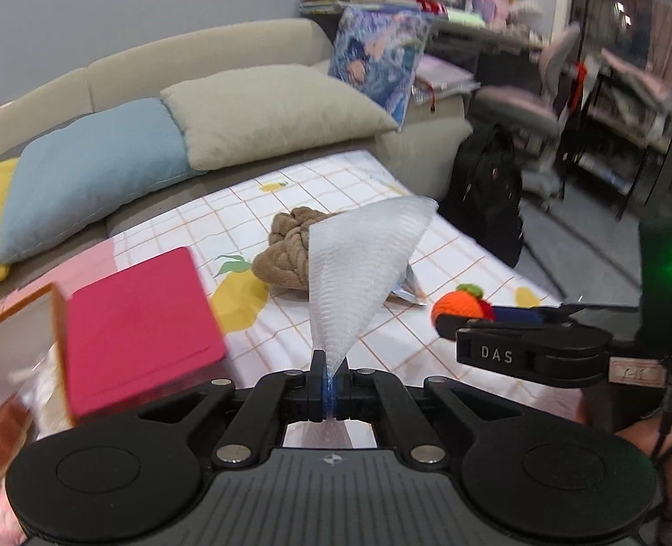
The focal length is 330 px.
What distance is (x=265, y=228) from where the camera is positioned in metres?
0.459

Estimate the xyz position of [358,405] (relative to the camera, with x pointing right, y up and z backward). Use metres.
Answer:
(0.007, -0.041, -0.097)

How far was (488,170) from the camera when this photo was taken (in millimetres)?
806

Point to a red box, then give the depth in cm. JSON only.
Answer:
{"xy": [140, 328], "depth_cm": 19.3}

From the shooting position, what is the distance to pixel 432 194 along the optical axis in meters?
0.932

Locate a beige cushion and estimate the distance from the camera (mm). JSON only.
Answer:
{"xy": [278, 111], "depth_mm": 568}

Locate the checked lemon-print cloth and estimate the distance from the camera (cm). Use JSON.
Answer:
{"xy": [442, 257], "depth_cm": 42.2}

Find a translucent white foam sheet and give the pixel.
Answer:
(362, 266)

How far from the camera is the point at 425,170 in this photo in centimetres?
85.7

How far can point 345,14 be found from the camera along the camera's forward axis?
0.794 m

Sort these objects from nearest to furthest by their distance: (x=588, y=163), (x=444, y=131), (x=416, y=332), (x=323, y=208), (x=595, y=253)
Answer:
(x=416, y=332) < (x=323, y=208) < (x=444, y=131) < (x=595, y=253) < (x=588, y=163)

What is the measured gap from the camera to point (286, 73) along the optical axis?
28.06 inches

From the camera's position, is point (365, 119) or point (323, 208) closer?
point (323, 208)

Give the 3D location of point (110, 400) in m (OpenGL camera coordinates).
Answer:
(-0.136, -0.076, -0.155)

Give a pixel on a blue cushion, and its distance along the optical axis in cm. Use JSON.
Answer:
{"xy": [91, 173], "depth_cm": 43.4}

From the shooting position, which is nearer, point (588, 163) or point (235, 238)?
point (235, 238)

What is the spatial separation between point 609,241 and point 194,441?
1.726m

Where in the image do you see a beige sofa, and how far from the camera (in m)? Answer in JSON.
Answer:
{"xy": [207, 58], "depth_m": 0.968}

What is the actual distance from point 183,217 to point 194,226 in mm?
39

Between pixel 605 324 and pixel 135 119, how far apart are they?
31.43 inches

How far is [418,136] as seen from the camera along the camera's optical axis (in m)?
0.820

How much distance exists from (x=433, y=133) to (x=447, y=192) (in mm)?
197

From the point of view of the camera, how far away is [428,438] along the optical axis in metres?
0.064
